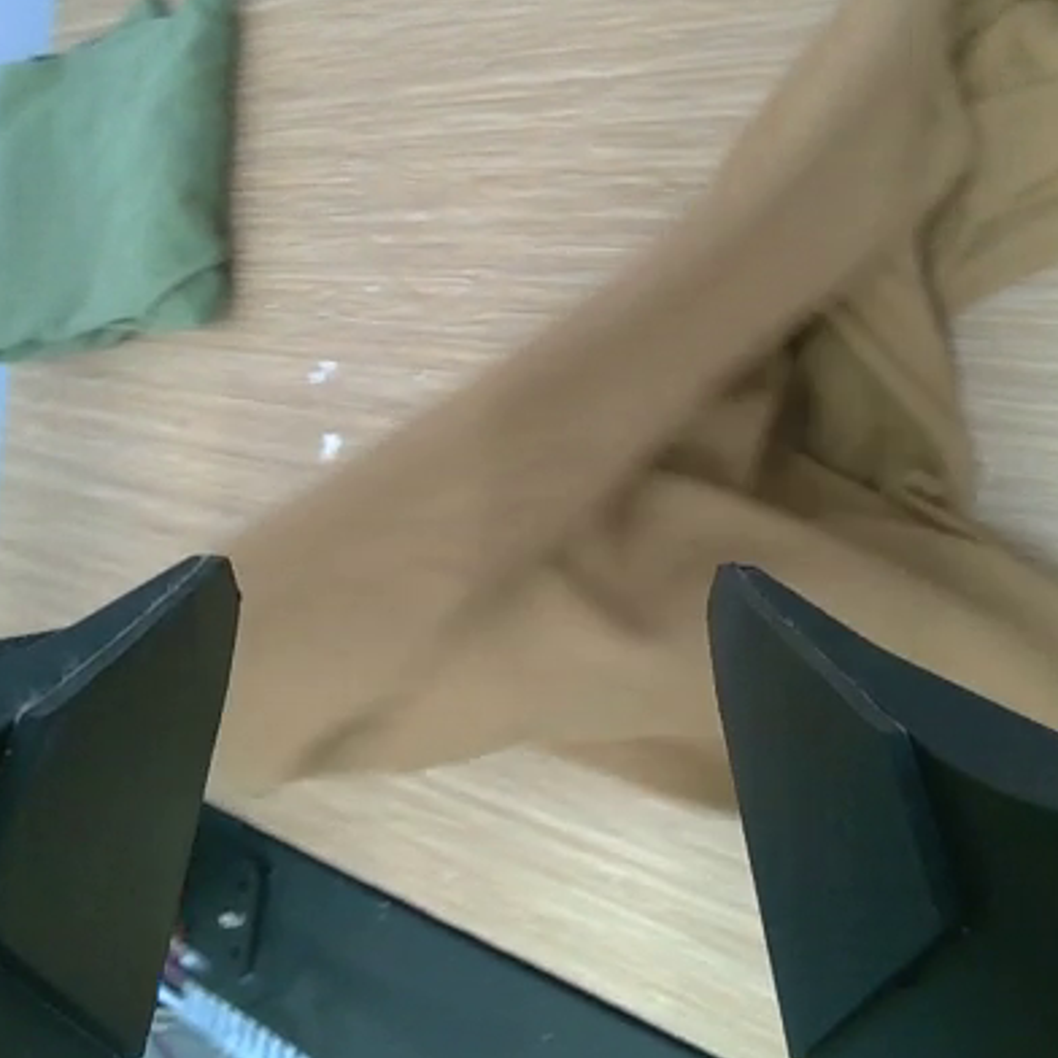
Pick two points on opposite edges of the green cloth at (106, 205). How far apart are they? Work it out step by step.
Real size ~ 20.9 cm
Opposite edges: (102, 345), (113, 27)
Size in the image = sqrt((113 - 102)**2 + (345 - 27)**2) = 318 px
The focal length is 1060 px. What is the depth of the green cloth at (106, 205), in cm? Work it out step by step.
Depth = focal length * real size / size in the image = 1060 * 20.9 / 318 = 69.7 cm
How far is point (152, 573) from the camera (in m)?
0.67
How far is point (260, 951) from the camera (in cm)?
59.2
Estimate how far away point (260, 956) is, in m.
0.59
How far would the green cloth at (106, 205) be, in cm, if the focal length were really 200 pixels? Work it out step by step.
Depth = focal length * real size / size in the image = 200 * 20.9 / 318 = 13.1 cm
